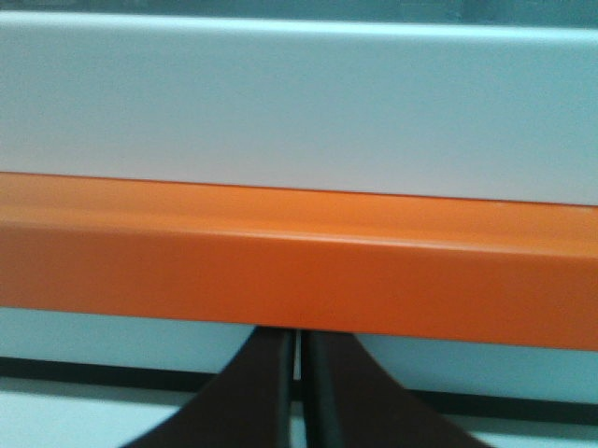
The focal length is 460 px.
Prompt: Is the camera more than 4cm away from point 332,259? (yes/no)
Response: Yes

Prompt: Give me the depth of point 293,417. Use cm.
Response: 13.5

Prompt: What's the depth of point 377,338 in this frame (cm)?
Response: 12.3

